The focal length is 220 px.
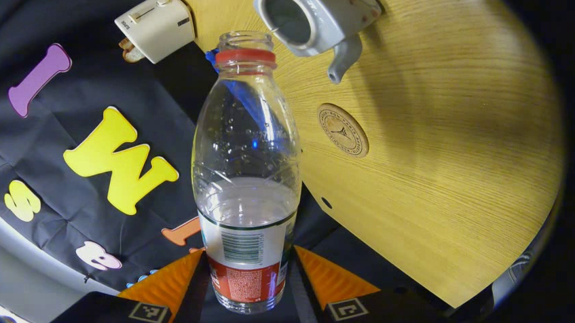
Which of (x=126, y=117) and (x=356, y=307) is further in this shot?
(x=126, y=117)

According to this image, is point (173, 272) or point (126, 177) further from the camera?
point (126, 177)

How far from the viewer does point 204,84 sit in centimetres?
54.7

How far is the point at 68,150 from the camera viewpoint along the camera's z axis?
0.434 m

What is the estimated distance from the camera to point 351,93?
0.219 m

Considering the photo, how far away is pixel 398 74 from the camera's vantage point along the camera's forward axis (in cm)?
14.9

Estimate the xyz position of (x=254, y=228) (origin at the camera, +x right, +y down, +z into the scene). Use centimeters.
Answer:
(-1.5, 3.6, 9.8)

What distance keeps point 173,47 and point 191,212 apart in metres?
0.589

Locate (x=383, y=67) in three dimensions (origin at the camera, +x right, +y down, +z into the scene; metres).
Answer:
(0.085, -0.088, 0.155)

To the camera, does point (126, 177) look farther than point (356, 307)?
Yes

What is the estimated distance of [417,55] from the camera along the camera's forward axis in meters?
0.117

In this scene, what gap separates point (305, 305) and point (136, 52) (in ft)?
1.940

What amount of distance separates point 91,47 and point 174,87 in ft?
1.189

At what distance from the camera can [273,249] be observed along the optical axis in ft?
0.352

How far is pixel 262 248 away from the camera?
10.3 cm

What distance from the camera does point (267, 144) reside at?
3.76 inches

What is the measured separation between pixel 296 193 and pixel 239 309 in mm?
107

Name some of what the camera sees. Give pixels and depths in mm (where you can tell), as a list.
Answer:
- white toaster [155, 25]: 281 mm
- water bottle [246, 174]
- wooden table [461, 170]
- round coaster [342, 129]
- teapot [313, 15]
